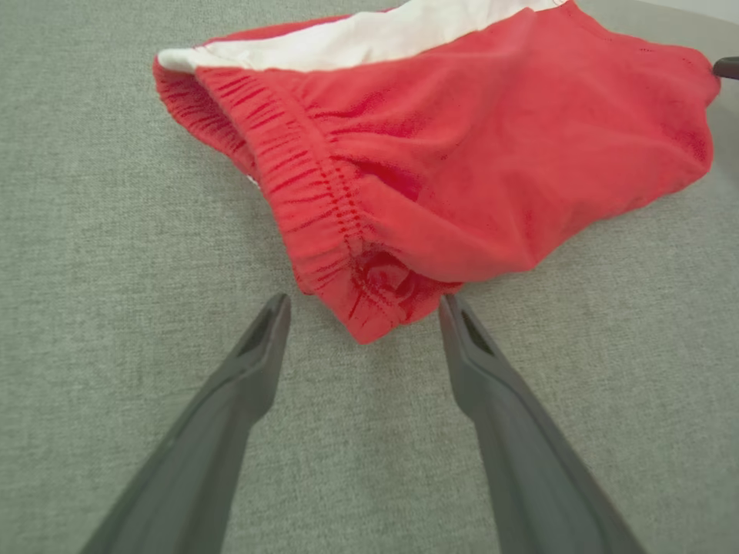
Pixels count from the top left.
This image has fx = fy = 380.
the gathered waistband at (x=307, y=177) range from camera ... 0.09 m.
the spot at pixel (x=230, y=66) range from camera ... 0.11 m.
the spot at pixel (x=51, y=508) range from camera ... 0.10 m.
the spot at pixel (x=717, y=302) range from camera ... 0.18 m.
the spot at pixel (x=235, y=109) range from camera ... 0.10 m.
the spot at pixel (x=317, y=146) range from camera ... 0.09 m.
